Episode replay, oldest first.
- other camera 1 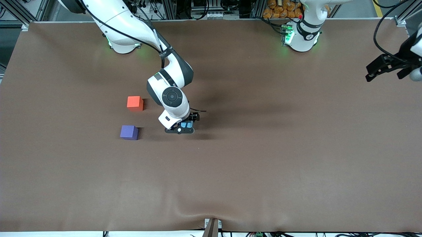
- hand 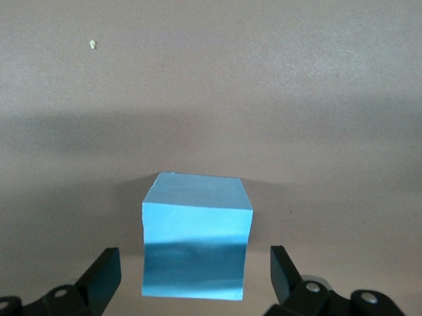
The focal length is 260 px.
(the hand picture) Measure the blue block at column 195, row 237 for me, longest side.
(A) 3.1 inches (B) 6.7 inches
A
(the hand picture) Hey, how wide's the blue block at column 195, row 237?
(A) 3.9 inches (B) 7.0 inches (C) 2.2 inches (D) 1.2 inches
C
